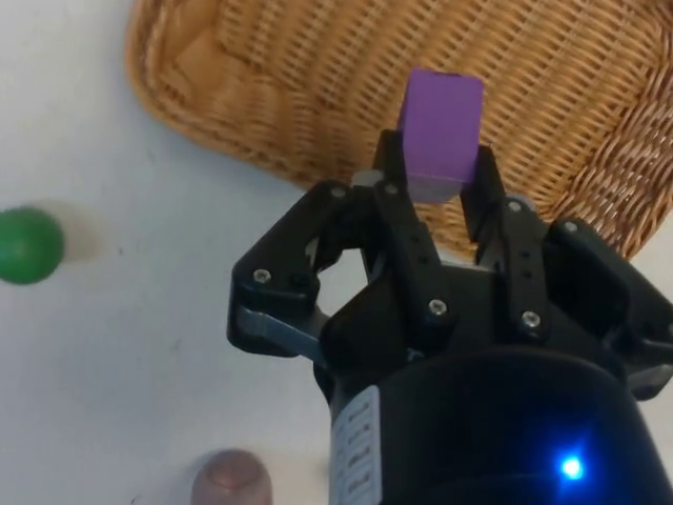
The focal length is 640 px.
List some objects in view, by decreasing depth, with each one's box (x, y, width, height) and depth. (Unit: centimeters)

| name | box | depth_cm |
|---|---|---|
| brown wicker basket | [126, 0, 547, 257] | 37.2 |
| green ball | [0, 207, 65, 78] | 36.1 |

